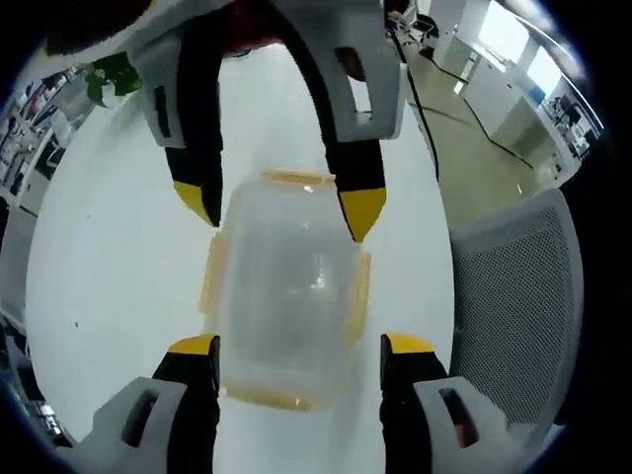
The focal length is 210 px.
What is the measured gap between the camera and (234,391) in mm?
171

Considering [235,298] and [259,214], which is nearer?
[235,298]

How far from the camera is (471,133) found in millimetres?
1476

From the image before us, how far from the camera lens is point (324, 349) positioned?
190 millimetres

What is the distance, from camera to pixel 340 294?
0.208 m

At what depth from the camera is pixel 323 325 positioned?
19.8 centimetres

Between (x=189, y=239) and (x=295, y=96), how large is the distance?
292mm

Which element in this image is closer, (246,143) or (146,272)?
(146,272)

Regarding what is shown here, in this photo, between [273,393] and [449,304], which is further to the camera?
[449,304]

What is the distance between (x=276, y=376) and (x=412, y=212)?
9.69 inches

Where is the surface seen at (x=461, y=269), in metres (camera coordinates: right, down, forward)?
(0.205, 0.040, 0.227)

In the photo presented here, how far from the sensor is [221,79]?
33.9cm

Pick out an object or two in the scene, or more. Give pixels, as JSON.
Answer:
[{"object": "grey mesh chair", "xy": [513, 316]}, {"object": "clear container", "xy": [288, 291]}, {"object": "white table", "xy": [109, 267]}]

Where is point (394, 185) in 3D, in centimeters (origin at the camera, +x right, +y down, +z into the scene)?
(11.0, -7.0, 25.2)

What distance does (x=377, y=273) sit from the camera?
0.216 metres

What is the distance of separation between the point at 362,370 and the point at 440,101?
8.546 feet

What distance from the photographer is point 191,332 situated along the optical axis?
0.190 metres

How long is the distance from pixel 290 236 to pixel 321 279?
0.057 meters
